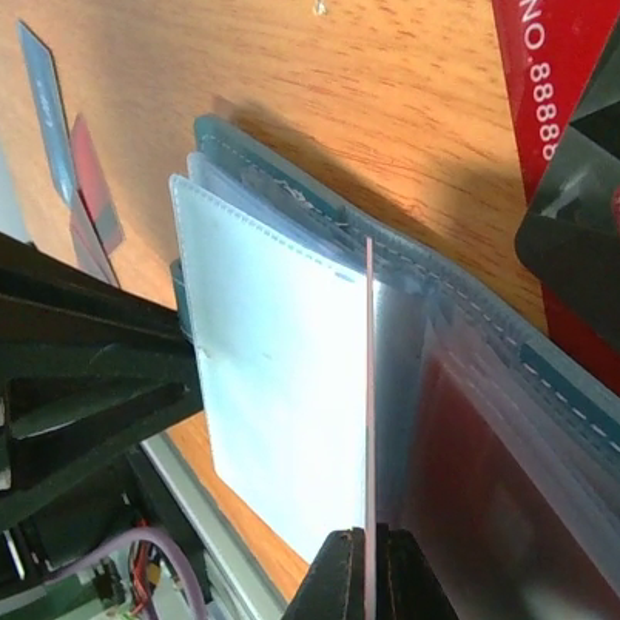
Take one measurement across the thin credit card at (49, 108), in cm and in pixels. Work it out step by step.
Physical size ≈ 7.7 cm
Opposite edges: (33, 34), (71, 203)
Size in pixels = sqrt((71 - 33)^2 + (203 - 34)^2) = 173 px
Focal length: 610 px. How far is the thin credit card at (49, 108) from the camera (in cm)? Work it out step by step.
Distance from the camera = focal length * physical size / size in pixels = 610 * 7.7 / 173 = 27.2 cm
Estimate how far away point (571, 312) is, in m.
0.07
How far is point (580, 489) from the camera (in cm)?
7.1
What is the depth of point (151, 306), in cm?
17.2
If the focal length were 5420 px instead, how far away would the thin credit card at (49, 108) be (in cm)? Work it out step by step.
Distance from the camera = focal length * physical size / size in pixels = 5420 * 7.7 / 173 = 241.2 cm
